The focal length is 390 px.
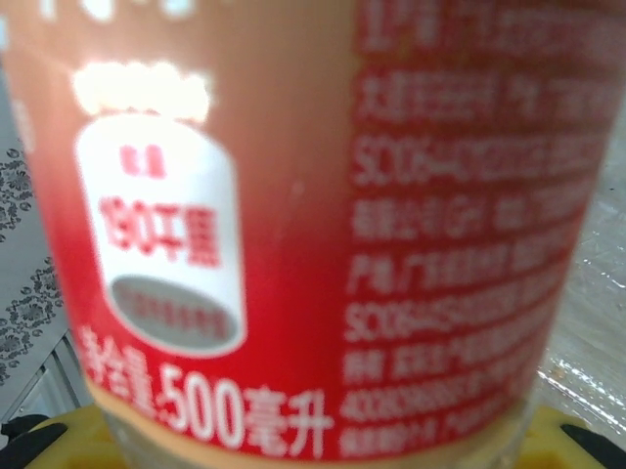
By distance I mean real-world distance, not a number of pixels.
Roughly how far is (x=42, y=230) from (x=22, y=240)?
0.101ft

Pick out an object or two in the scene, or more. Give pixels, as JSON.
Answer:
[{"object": "red printed label", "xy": [293, 244]}]

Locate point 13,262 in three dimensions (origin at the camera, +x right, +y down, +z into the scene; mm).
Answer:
(-473, 37, 600)

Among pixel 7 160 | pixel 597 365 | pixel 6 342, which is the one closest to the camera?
pixel 597 365

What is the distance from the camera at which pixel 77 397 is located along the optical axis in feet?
1.895

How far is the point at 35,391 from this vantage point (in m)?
0.642

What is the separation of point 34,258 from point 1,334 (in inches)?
5.29

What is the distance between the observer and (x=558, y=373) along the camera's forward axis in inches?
11.22

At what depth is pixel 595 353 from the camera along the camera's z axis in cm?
28.0

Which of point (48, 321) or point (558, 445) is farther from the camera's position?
point (48, 321)

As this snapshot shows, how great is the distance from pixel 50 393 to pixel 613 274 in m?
0.768

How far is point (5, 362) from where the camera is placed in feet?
2.074

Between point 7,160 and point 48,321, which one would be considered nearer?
point 7,160

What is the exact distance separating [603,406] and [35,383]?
0.794 metres

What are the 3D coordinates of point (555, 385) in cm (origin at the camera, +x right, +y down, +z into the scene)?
(18.0, 10.9, 28.3)

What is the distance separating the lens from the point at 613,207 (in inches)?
12.62

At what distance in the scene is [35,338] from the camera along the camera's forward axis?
0.654 m

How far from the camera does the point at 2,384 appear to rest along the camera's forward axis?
0.639m
